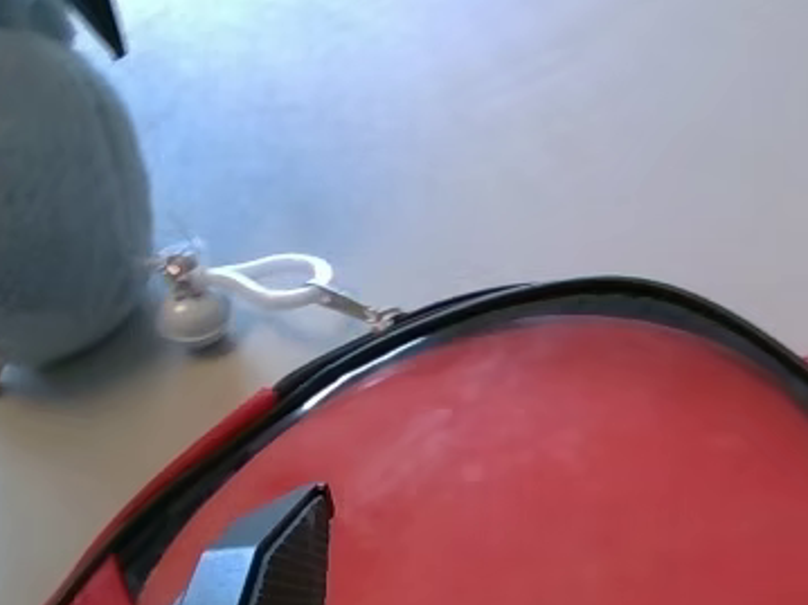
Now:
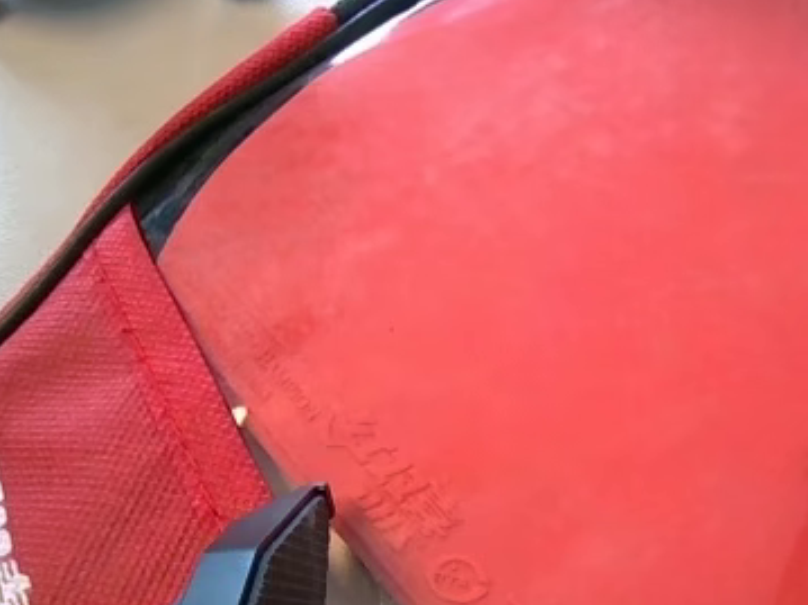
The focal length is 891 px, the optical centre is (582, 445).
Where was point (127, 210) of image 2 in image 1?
[111, 560]
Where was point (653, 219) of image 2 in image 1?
[521, 540]
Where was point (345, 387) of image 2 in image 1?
out of view
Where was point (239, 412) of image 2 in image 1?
out of view
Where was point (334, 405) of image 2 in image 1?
out of view
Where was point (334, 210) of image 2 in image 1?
hidden
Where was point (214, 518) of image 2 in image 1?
out of view
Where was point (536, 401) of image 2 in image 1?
out of view
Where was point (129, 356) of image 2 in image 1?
out of view
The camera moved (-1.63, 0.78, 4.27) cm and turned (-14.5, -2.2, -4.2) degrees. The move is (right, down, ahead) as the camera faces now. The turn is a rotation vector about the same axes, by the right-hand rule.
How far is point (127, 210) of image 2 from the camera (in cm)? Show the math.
Same point in image 1: (111, 560)
Lens distortion: small
Corrected for the turn = (111, 560) rotated by (14.5, 2.2, 4.2) degrees = (153, 300)
Shift in y = 300 − 210 = 90 px
Pixels from centre = 300 − 445 = -145 px
Depth = (focal length × move down − pixels from centre × move ahead) ÷ shift = (891 × 0.78 − (-145) × 4.27) ÷ 90 = (694.98 − (-619.15)) ÷ 90 = 1314.13 ÷ 90 = 14.6 cm
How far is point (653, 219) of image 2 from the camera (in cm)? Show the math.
Same point in image 1: (521, 540)
Lens distortion: small
Corrected for the turn = (521, 540) rotated by (14.5, 2.2, 4.2) degrees = (557, 310)
Shift in x = 557 − 653 = -96 px
Pixels from centre = 557 − 582 = -25 px
Depth = (focal length × move right − pixels from centre × move ahead) ÷ shift = (891 × (-1.63) − (-25) × 4.27) ÷ (-96) = (-1452.33 − (-106.75)) ÷ (-96) = -1345.58 ÷ (-96) = 14.0 cm
